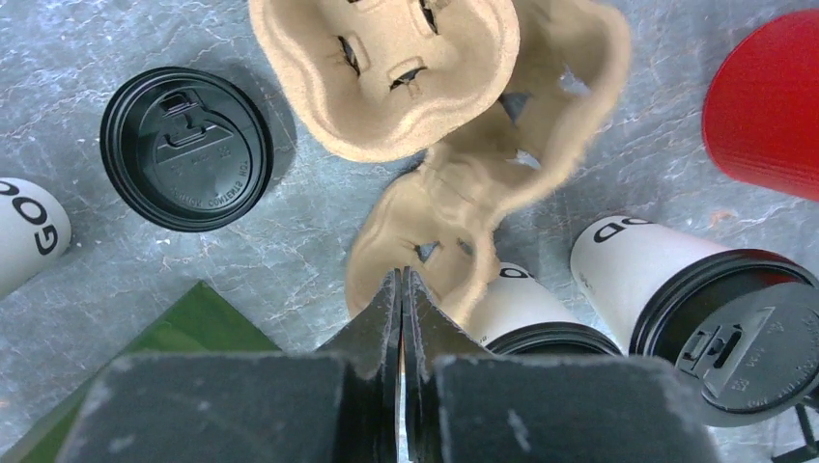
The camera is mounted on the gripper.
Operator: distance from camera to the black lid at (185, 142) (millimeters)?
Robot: 245 millimeters.
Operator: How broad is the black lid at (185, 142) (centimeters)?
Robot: 9.4 centimeters.
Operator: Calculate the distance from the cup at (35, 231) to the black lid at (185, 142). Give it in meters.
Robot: 0.107 meters.
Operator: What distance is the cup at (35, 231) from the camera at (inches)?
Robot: 9.8 inches.
